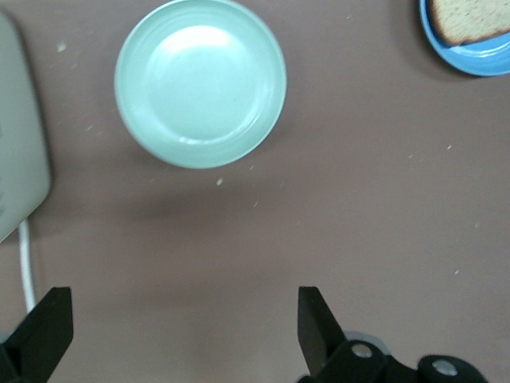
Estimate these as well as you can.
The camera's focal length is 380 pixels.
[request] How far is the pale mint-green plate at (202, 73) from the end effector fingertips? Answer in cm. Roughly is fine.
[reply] 34 centimetres
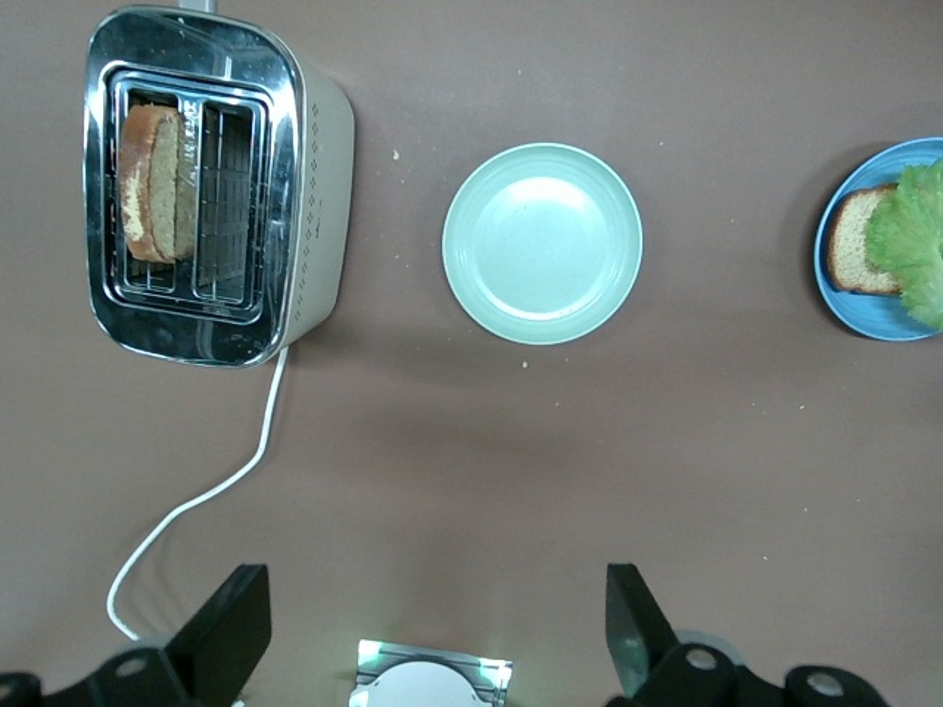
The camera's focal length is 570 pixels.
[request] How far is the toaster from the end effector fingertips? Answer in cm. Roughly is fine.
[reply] 35 centimetres
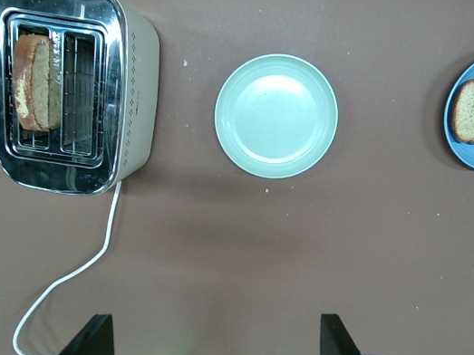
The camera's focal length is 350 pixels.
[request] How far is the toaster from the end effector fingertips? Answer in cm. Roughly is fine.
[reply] 35 centimetres
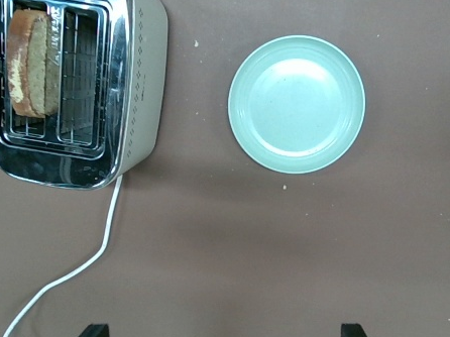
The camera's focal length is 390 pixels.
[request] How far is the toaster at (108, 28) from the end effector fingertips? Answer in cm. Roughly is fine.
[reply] 35 centimetres
